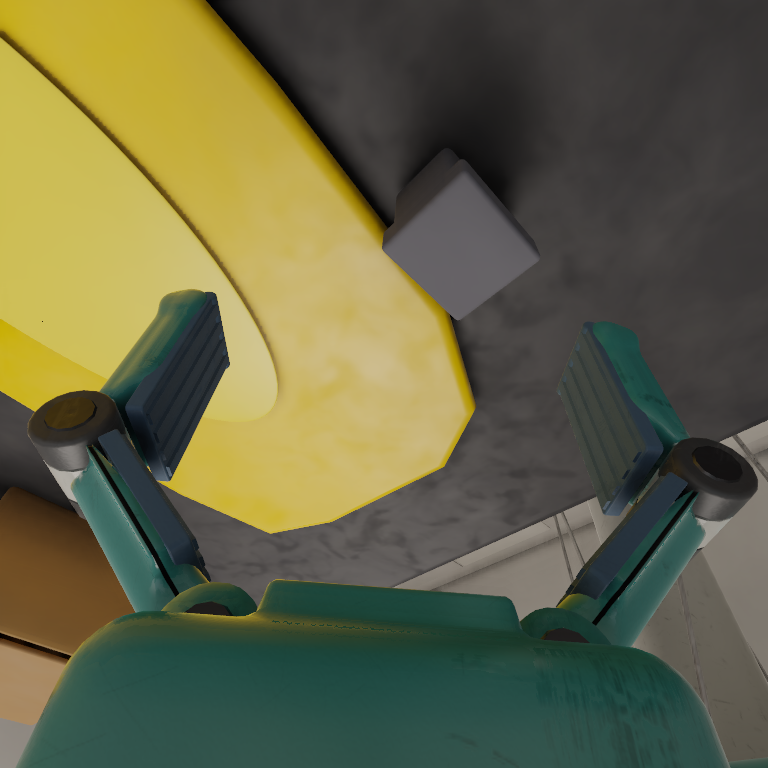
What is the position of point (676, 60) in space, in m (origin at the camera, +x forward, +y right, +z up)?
(0.173, 0.104, 0.115)

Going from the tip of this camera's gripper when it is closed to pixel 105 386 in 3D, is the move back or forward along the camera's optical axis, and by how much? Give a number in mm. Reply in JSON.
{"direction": "back", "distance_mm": 37}

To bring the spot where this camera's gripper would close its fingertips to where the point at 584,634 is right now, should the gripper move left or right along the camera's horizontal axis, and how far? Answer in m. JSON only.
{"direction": "right", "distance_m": 0.024}

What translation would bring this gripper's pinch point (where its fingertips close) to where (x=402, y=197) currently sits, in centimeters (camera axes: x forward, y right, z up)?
(6.0, 0.4, 6.3)

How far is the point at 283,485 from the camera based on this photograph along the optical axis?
320 mm

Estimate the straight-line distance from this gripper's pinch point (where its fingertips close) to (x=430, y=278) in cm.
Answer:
5.6

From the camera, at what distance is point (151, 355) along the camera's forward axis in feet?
0.346

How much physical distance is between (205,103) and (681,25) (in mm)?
168

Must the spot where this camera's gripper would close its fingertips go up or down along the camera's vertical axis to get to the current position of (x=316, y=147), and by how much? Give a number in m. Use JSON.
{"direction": "up", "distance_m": 0.079}

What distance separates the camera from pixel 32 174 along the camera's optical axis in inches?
7.50

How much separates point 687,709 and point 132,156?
0.226 m

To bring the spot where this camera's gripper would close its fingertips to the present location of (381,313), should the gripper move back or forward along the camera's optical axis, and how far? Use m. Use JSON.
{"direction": "forward", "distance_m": 0.094}

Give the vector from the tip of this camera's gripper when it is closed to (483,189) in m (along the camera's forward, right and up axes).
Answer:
(0.026, 0.030, 0.053)

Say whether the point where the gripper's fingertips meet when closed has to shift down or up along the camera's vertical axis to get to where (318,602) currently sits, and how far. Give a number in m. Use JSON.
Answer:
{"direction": "down", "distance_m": 0.039}

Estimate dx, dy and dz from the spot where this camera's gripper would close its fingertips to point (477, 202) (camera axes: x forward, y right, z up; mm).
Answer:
(28, 28, 49)

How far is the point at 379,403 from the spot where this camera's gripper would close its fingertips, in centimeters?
13.4

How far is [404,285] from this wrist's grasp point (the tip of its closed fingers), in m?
0.091

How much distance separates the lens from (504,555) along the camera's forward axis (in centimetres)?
176.4

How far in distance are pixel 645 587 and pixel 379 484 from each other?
0.240 m

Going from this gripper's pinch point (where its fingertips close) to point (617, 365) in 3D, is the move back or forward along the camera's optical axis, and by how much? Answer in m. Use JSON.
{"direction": "back", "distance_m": 0.022}
